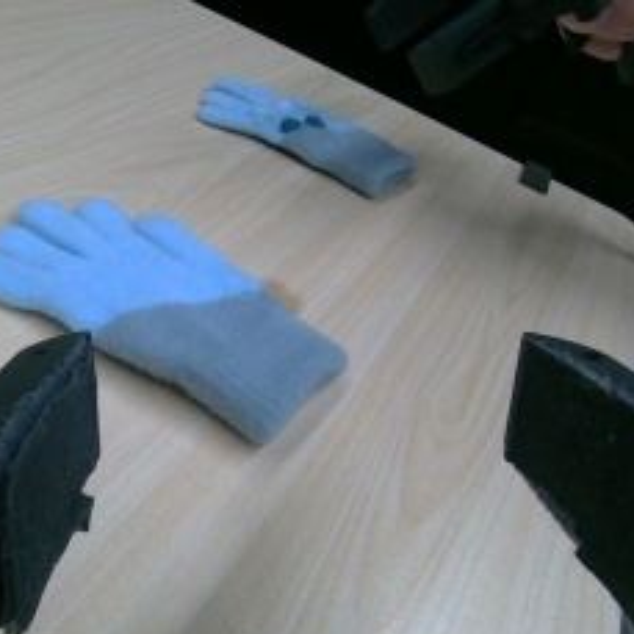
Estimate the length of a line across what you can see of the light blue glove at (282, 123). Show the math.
Actual size ≈ 13.3 cm
Opposite edges: (208, 90), (405, 179)
Size in the image = √((405 − 208)² + (179 − 90)²) = 216 px
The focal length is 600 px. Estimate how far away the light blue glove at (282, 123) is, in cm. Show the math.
Distance = focal length × actual size ÷ size in the image = 600 × 13.3 ÷ 216 = 36.9 cm
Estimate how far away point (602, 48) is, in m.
0.30
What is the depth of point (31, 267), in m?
0.21
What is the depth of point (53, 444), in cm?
8.1
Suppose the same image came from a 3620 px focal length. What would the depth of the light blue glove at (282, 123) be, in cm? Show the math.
Distance = focal length × actual size ÷ size in the image = 3620 × 13.3 ÷ 216 = 222.9 cm
